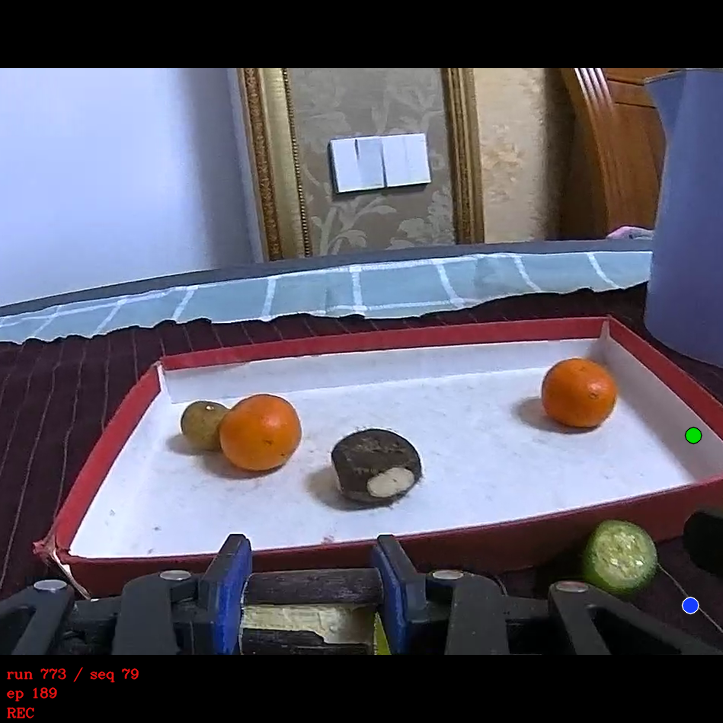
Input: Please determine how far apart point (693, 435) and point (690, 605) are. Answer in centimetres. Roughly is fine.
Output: ~12 centimeters
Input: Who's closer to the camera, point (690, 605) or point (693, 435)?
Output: I'd say point (690, 605).
